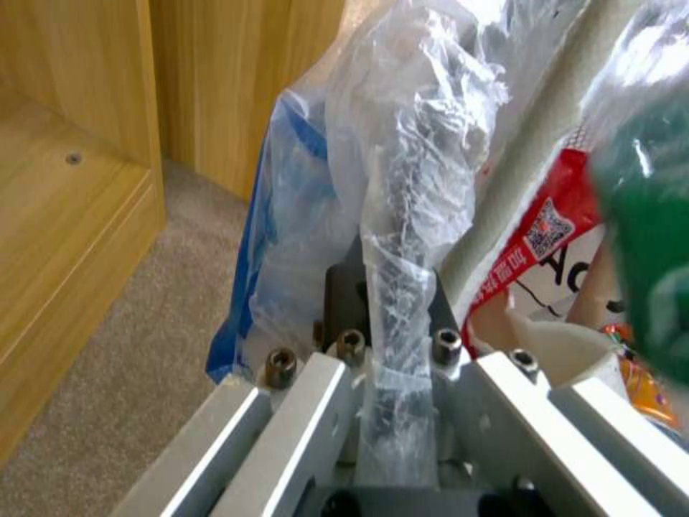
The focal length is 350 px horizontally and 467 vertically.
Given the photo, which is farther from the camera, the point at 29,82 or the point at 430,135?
the point at 29,82

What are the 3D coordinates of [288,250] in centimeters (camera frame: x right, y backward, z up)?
(-2.5, -15.9, 0.4)

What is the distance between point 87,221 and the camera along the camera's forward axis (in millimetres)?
358

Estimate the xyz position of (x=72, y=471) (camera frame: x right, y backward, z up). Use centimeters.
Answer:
(-26.4, -33.5, -15.2)

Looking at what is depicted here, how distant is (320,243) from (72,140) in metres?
0.400

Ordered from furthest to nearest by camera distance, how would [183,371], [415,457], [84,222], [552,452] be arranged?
[183,371] > [84,222] > [415,457] > [552,452]

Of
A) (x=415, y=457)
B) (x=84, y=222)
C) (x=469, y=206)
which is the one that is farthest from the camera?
(x=84, y=222)

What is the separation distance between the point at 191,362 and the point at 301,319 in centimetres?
31.3

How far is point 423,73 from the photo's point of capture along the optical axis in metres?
0.108

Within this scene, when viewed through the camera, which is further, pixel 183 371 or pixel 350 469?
pixel 183 371

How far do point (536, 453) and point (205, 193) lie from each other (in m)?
0.541

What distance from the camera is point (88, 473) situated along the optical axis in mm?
339

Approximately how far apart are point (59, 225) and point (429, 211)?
39.3cm

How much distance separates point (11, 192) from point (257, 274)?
34.3 cm

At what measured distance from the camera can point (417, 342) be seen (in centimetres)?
9.9

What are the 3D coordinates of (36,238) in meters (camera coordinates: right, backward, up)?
(-0.297, -0.332, 0.018)

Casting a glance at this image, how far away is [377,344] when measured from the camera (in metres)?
0.099

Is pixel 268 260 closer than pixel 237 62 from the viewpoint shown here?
Yes

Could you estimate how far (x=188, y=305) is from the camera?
1.470ft

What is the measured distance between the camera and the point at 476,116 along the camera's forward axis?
0.108m

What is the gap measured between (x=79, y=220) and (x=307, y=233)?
0.327m

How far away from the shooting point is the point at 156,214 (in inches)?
17.97

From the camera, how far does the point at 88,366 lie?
0.378m
